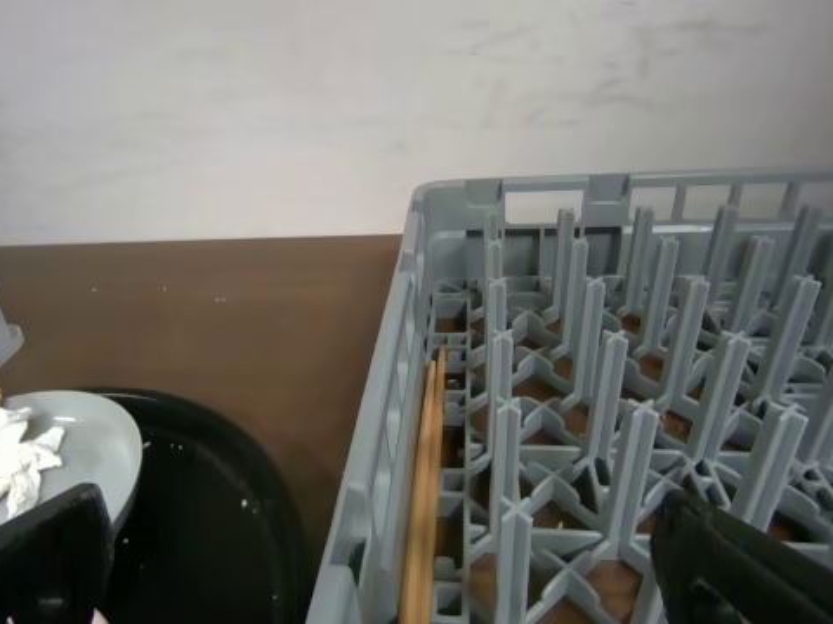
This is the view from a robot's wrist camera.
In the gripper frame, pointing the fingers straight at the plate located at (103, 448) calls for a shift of 17 centimeters to the left and 15 centimeters down.
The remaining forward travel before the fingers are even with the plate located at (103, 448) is 21 centimeters.
